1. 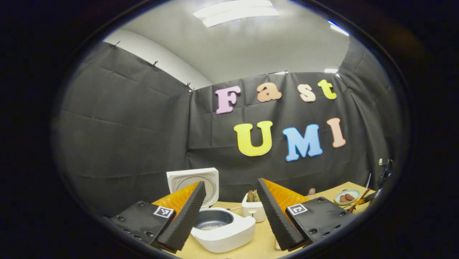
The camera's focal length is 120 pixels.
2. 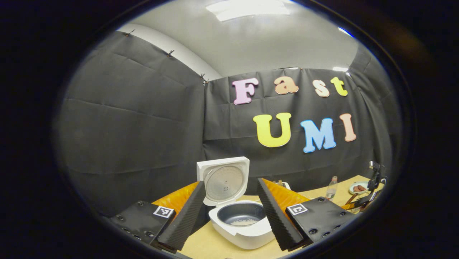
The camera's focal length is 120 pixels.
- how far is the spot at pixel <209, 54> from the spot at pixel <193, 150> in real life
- Looks like 2.681m.
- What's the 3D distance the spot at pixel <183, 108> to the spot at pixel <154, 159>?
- Close to 0.619m.
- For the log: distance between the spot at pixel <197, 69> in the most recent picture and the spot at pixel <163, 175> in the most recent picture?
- They're about 2.601m apart.
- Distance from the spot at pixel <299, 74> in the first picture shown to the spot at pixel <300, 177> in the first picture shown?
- That's roughly 1.300m.
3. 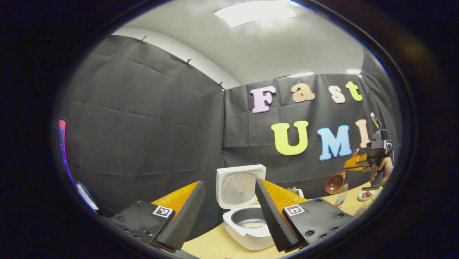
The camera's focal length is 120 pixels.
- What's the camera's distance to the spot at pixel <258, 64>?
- About 2.467m from the camera.
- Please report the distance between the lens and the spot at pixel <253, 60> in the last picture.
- The spot at pixel <253, 60> in the last picture sits about 2.326m away.
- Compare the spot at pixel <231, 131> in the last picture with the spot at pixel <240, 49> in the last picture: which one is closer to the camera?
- Pretty sure it's the spot at pixel <231, 131> in the last picture.
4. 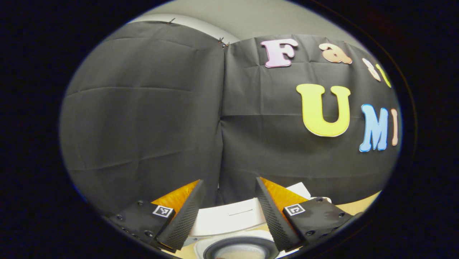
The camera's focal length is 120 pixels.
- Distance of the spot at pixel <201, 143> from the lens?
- 0.752m from the camera.
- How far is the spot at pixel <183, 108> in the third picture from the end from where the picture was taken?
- I'd say 1.052m.
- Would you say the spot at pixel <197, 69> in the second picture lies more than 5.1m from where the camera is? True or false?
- false
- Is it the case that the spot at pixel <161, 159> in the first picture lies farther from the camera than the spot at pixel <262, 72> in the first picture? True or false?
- false
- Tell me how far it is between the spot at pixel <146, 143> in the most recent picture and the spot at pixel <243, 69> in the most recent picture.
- 0.901m
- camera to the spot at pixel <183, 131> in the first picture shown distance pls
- Close to 1.244m.
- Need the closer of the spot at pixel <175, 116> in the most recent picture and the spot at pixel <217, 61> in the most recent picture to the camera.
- That would be the spot at pixel <175, 116> in the most recent picture.
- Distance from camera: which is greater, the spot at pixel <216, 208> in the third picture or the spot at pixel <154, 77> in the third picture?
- The spot at pixel <216, 208> in the third picture, by depth.
